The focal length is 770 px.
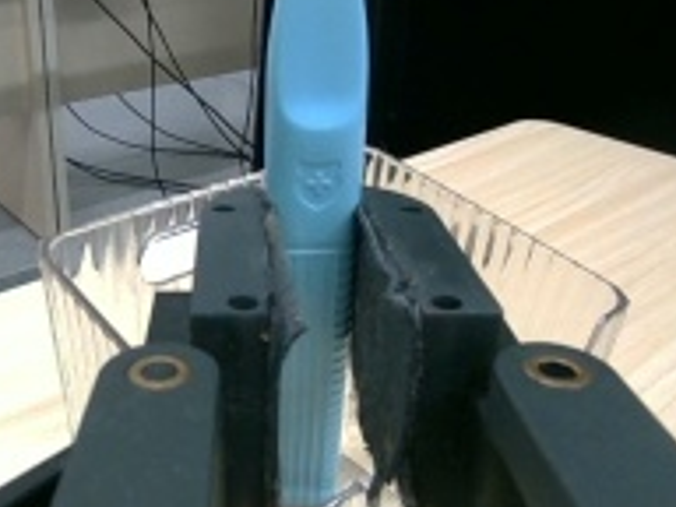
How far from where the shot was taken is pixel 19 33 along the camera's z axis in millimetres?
1353

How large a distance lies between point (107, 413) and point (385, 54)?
1333 millimetres

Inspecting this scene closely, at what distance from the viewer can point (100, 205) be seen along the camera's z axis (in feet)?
5.693

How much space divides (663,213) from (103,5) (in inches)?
48.29

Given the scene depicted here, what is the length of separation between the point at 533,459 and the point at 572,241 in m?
0.399

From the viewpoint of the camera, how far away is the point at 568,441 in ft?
0.216

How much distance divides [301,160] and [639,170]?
0.506 metres

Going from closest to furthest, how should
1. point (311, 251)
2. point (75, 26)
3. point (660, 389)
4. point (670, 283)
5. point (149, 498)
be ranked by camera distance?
point (149, 498), point (311, 251), point (660, 389), point (670, 283), point (75, 26)

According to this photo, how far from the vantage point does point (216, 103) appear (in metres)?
1.697

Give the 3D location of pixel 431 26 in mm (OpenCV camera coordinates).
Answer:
(160, -400, 1342)

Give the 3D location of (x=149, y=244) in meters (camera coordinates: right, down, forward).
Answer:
(-0.047, -0.002, 0.186)

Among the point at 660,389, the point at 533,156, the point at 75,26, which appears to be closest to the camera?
the point at 660,389

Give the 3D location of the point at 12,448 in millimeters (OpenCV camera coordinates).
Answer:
(-116, 70, 266)

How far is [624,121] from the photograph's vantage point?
116.3 cm

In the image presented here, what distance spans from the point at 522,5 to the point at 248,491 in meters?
1.244

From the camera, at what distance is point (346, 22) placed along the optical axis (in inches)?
3.57

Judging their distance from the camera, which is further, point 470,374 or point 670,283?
point 670,283

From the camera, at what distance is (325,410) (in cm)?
10.9

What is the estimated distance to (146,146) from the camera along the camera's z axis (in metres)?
1.896

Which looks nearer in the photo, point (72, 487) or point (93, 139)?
point (72, 487)

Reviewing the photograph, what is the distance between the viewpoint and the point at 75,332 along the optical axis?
0.530 ft

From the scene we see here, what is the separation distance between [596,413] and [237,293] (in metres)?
0.036

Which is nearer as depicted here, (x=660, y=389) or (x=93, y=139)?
(x=660, y=389)
